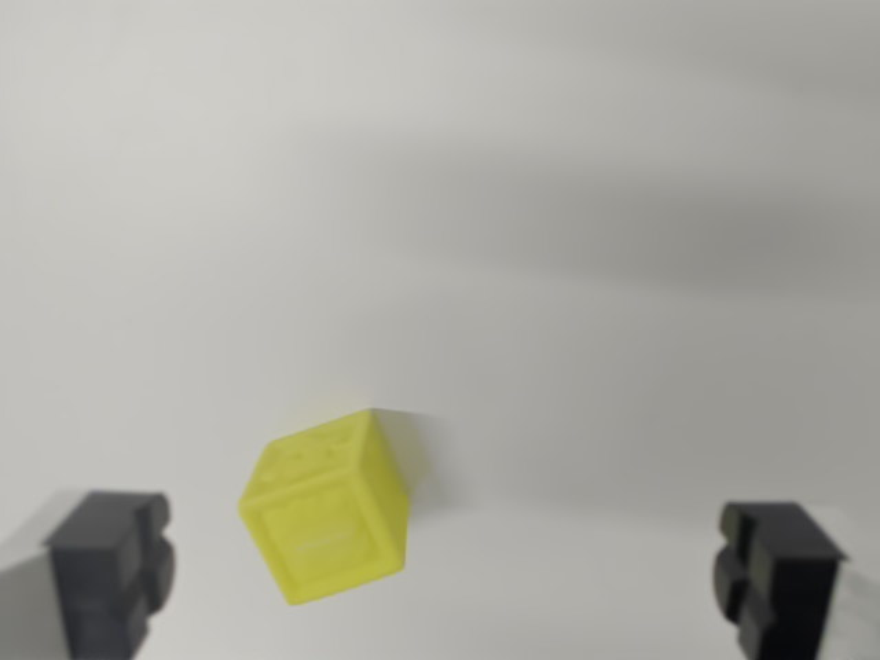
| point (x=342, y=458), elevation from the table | 1.5 inches |
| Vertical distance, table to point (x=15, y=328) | 0.0 inches |
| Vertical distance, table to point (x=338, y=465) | 1.6 inches |
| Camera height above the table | 11.8 inches |
